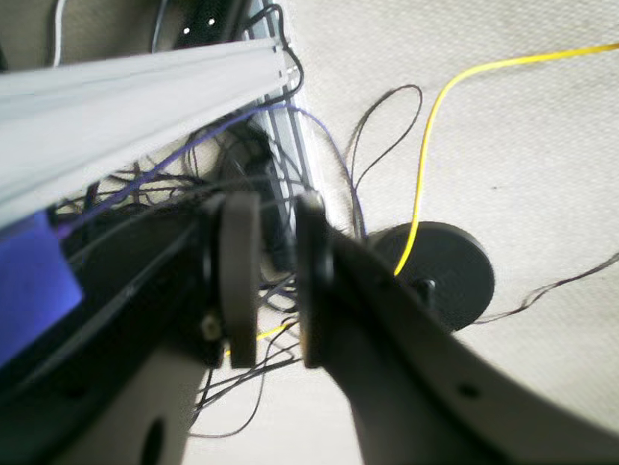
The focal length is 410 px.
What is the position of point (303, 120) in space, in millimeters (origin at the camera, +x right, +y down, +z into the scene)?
(-11, -165, 612)

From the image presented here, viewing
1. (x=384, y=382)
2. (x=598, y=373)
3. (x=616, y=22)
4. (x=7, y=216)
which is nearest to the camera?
(x=384, y=382)

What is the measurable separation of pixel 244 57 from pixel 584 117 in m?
0.46

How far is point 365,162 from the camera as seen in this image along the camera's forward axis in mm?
658

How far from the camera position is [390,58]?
592mm

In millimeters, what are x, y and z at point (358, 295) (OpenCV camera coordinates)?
(9, 12, 81)

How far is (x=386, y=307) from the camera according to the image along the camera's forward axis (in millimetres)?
76

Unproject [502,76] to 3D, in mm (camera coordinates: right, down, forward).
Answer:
(254, -208, 575)

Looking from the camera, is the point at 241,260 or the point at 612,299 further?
the point at 612,299

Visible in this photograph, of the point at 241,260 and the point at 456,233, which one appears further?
the point at 456,233

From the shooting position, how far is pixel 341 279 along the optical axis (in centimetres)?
8.7

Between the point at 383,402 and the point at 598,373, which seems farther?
the point at 598,373

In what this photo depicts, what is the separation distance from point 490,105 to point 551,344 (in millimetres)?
419

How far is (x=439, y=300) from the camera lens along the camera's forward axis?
70.5cm

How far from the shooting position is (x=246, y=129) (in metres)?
0.61

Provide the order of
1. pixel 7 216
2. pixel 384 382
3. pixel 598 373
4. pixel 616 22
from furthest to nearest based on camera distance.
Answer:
1. pixel 598 373
2. pixel 616 22
3. pixel 7 216
4. pixel 384 382

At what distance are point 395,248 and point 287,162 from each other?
23.0 cm

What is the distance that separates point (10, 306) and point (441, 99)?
58.4cm

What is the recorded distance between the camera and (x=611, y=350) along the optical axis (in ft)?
2.32

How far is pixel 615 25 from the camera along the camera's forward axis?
531 mm

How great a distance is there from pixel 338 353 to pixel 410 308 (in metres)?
0.02

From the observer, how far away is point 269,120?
1.978 ft

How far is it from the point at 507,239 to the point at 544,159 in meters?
0.13
